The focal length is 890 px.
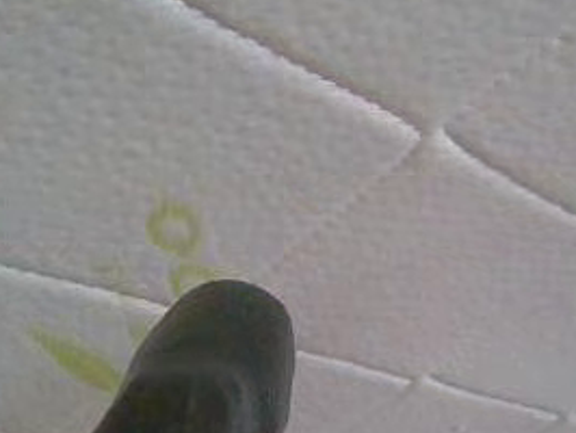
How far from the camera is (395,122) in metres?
0.234

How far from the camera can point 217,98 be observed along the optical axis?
0.724 feet

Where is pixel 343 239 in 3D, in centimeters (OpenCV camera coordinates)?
(1.7, 0.7, 27.0)

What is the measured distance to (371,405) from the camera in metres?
0.366

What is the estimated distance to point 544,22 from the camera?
0.212m

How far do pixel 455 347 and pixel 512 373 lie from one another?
42 mm

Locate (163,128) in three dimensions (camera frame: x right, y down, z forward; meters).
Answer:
(-0.030, -0.021, 0.226)

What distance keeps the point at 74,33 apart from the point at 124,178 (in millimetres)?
48

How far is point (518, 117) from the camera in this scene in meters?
0.238

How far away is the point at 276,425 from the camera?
0.306ft

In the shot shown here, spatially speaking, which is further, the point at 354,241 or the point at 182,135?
the point at 354,241

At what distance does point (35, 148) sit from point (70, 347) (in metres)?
0.093

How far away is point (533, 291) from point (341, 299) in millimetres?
72

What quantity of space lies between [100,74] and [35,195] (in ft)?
0.150

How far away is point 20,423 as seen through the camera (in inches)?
13.04

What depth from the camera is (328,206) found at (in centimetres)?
25.7

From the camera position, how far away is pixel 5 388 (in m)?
0.312

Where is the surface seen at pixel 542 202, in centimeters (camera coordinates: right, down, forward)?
(8.0, -0.4, 27.0)

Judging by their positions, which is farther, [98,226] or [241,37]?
[98,226]

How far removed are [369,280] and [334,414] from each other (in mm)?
98

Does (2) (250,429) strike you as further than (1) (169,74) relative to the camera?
No

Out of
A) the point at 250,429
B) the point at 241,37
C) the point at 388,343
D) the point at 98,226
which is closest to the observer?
the point at 250,429

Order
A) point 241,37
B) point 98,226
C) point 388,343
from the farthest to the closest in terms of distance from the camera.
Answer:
point 388,343, point 98,226, point 241,37
